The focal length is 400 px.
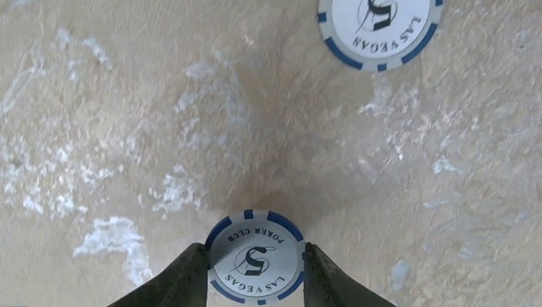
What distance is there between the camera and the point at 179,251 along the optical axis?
0.17 metres

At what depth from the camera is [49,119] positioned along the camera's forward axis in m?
0.15

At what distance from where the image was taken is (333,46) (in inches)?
5.48

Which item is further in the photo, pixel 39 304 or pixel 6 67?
pixel 39 304

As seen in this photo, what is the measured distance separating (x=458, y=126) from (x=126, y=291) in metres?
0.16

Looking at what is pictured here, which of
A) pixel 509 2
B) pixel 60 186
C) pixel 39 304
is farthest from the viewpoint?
pixel 39 304

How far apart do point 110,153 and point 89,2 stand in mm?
54

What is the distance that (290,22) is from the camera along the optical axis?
0.14 metres

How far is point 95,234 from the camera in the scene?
0.17 meters

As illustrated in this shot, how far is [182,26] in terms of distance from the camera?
0.462ft

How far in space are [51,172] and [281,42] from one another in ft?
0.34

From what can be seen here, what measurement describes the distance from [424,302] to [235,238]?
0.308 feet

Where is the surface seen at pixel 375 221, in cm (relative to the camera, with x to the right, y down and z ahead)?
(4.2, 2.8, 16.2)

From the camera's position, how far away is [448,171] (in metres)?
0.15

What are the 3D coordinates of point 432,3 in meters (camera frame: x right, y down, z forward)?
(0.052, -0.048, 0.134)

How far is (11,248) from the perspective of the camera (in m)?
0.17

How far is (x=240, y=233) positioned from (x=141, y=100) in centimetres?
6.1

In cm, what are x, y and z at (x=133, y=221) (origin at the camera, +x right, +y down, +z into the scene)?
(-5.8, 2.9, 16.6)

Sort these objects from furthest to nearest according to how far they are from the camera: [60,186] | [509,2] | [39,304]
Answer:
[39,304], [60,186], [509,2]

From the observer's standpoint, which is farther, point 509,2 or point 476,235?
point 476,235

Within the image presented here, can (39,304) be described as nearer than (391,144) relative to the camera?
No

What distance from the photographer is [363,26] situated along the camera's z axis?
0.14 m

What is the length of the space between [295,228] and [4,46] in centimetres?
12.4
